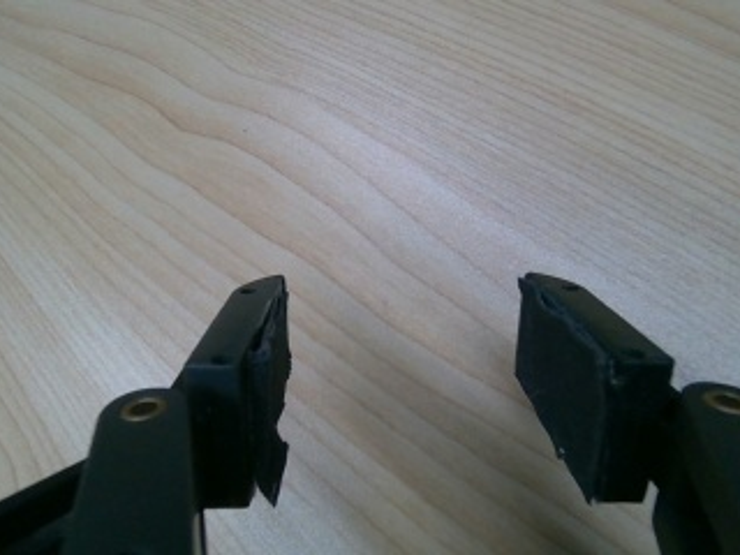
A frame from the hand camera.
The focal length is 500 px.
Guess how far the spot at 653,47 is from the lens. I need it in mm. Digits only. 143
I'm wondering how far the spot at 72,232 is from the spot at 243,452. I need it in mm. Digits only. 120
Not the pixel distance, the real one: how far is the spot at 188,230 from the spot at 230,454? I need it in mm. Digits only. 93
